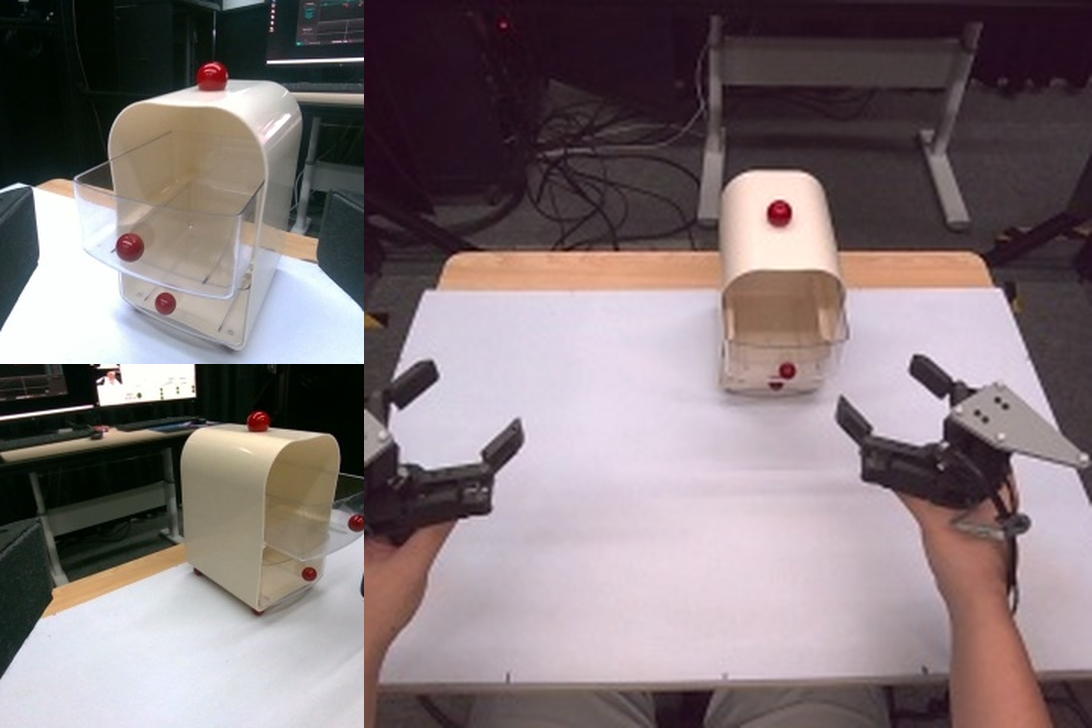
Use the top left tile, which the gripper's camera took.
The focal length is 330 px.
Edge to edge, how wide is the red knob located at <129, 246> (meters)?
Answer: approx. 0.016 m
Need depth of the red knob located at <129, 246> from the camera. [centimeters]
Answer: approx. 19.6 cm
